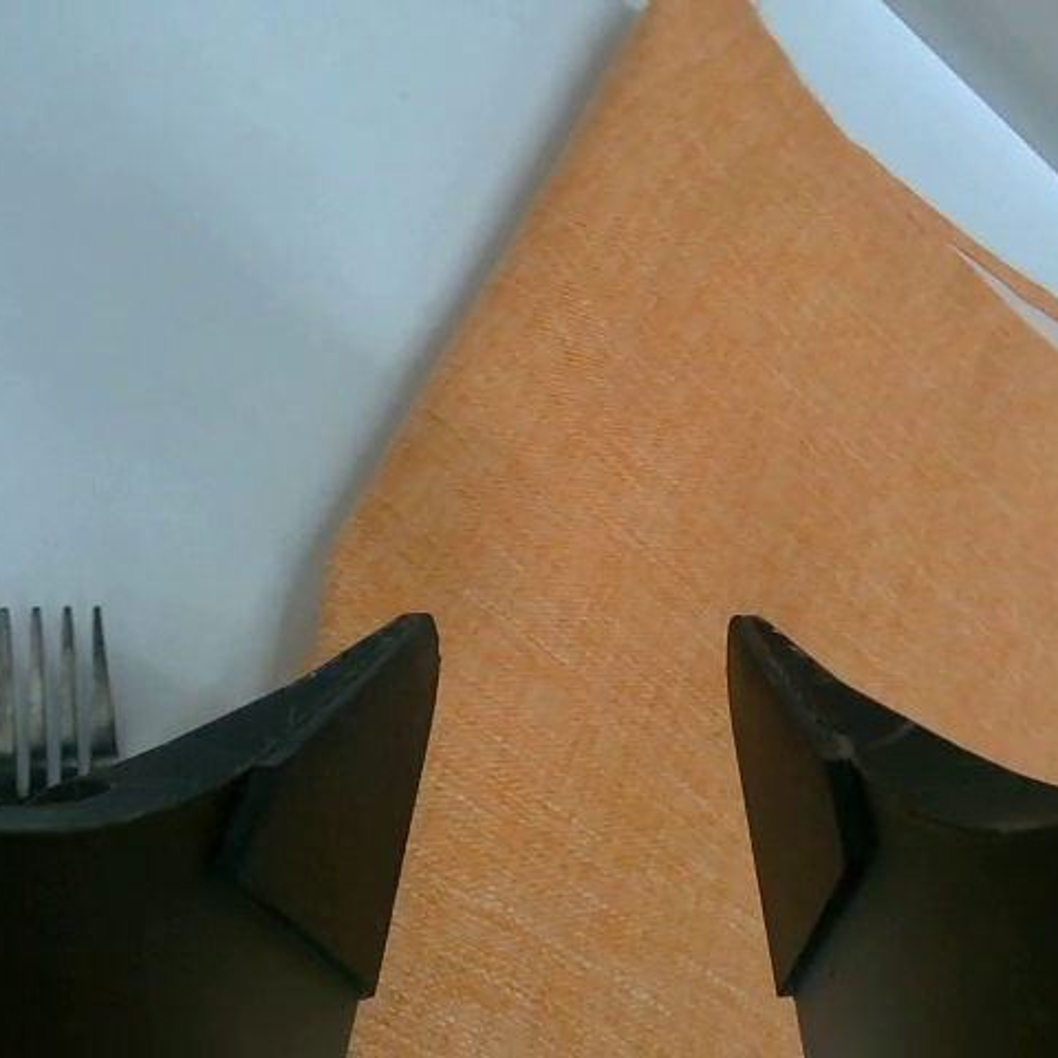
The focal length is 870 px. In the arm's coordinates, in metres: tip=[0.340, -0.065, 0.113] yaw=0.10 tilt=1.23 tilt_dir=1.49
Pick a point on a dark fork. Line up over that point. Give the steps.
Dark fork: pixel (38, 713)
Spot straight below the gripper: (448, 695)
Gap right in the picture ≈ -0.092 m
Gap up in the picture ≈ -0.008 m
Picture right, in the arm's axes = (cos(yaw), sin(yaw)) = (cos(0.10), sin(0.10)) = (0.995, 0.100)
Picture up, in the arm's axes = (-sin(yaw), cos(yaw)) = (-0.100, 0.995)
Move = gap right · picture right + gap up · picture up = -0.092 · (0.995, 0.100) + (-0.008) · (-0.100, 0.995) = (-0.091, -0.017) m
Goal = tip + move = (0.340, -0.065) + (-0.091, -0.017) = (0.249, -0.082) m
Length of the move = √((-0.091)² + (-0.017)²) = 0.093 m
Lined up before the move (within 0.02 m)? 0.093 ≥ 0.02, so no
